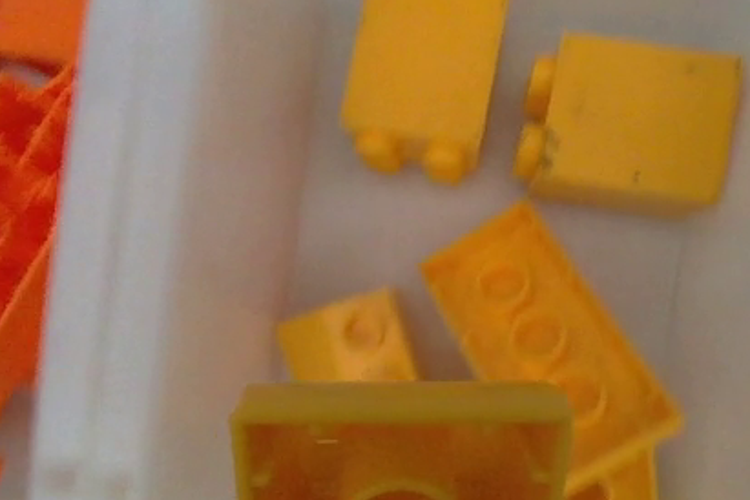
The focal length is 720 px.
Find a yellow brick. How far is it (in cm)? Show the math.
Position in the image: (418, 90)
Edges: (353, 56), (491, 83)
Apparent span = sqrt((491 - 353)^2 + (83 - 56)^2) = 141 px
True span: about 3.0 cm
Distance = focal length * true span / apparent span = 720 * 3.0 / 141 = 15.3 cm
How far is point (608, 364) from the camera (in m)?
0.16
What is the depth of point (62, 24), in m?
0.17
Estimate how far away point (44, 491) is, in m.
0.12
